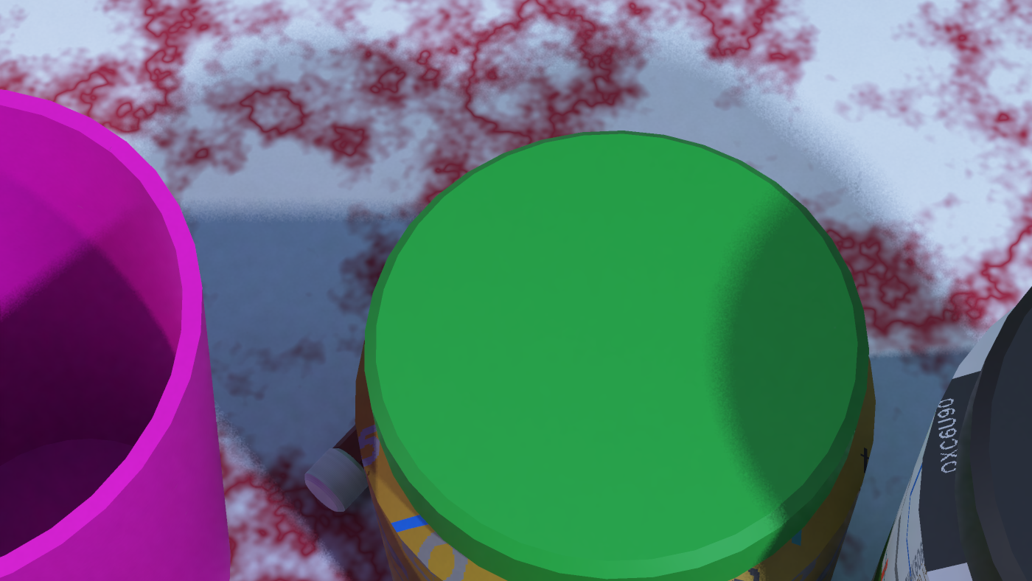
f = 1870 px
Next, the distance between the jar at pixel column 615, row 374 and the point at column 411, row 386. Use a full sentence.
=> The jar at pixel column 615, row 374 and the point at column 411, row 386 are 1.2 inches apart.
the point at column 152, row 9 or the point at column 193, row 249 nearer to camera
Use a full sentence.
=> Between the point at column 193, row 249 and the point at column 152, row 9, the nearer to the camera turns out to be the point at column 193, row 249.
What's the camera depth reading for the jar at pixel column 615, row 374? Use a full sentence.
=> Measured from the camera, the jar at pixel column 615, row 374 is 11.2 inches away.
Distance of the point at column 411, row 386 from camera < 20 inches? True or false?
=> True
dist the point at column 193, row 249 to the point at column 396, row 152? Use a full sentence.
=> The point at column 193, row 249 and the point at column 396, row 152 sit about 5.5 inches from each other.
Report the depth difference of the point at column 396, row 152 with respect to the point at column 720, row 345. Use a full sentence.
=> Relative to the point at column 720, row 345, the point at column 396, row 152 is further back by 5.3 inches.
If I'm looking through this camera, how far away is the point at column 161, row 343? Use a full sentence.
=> Relative to the camera, the point at column 161, row 343 sits at a depth of 13.3 inches.
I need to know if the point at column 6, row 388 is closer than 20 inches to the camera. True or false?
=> True
